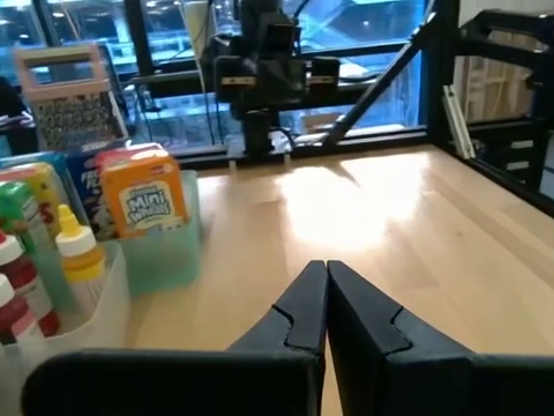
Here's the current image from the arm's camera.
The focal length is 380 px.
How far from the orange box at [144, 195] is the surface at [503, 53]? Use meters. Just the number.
0.759

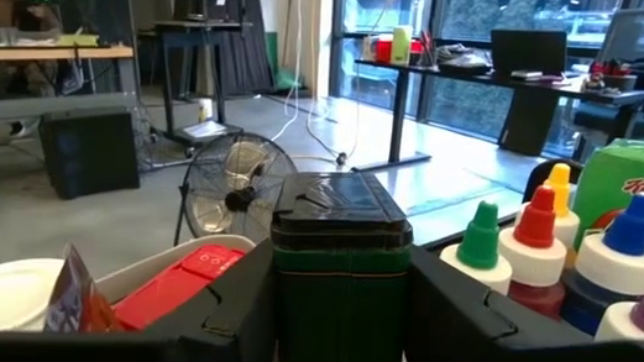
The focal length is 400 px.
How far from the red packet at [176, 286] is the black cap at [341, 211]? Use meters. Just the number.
0.093

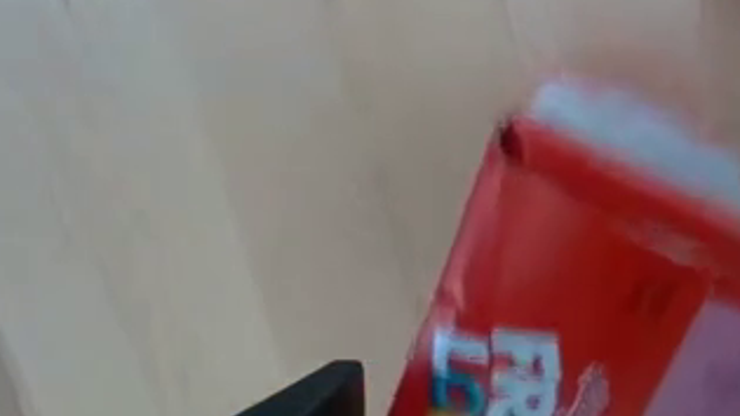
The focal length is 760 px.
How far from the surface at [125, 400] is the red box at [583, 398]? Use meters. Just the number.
0.208

